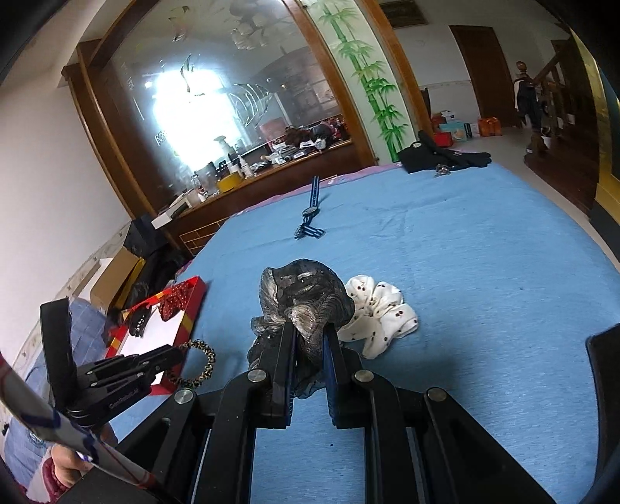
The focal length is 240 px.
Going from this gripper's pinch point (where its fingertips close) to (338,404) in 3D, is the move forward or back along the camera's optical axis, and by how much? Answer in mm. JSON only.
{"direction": "back", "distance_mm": 63}

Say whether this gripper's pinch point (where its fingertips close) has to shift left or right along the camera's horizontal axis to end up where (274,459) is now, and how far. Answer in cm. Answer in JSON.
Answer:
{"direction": "left", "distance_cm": 3.1}

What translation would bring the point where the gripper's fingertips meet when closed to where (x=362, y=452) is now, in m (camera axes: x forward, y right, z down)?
(0.021, 0.046, 0.118)

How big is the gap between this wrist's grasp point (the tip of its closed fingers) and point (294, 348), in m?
0.031

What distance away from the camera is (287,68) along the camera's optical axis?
734 mm

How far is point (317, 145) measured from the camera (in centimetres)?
74.6

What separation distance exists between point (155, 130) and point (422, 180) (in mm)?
1428

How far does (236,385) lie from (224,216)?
109.0cm

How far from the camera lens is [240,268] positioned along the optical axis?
1.649 ft

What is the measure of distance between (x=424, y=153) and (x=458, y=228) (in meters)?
0.326

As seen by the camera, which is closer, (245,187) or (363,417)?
(363,417)

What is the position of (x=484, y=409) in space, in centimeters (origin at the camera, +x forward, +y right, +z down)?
(12.8, 14.8, 11.8)

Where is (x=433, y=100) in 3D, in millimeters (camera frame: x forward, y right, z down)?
(2916, 2192, -2875)

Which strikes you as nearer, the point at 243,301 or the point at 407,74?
the point at 243,301

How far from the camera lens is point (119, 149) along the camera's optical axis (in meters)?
0.986

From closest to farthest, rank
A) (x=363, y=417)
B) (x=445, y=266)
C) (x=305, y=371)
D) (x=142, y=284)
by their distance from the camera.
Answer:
(x=363, y=417)
(x=305, y=371)
(x=445, y=266)
(x=142, y=284)

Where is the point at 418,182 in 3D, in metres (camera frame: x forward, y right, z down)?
(0.492, 0.266, -0.200)

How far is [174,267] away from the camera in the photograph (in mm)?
1281

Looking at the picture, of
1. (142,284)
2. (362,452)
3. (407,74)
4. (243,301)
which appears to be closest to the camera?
(362,452)

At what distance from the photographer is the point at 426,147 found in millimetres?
519

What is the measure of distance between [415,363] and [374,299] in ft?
0.265

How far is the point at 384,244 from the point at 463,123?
14.018 ft

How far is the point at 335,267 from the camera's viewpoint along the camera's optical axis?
14.54 inches

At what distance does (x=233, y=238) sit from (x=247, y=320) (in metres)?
0.384

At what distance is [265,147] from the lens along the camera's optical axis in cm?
99.2

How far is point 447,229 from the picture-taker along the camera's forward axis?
12.83 inches

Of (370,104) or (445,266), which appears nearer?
(445,266)
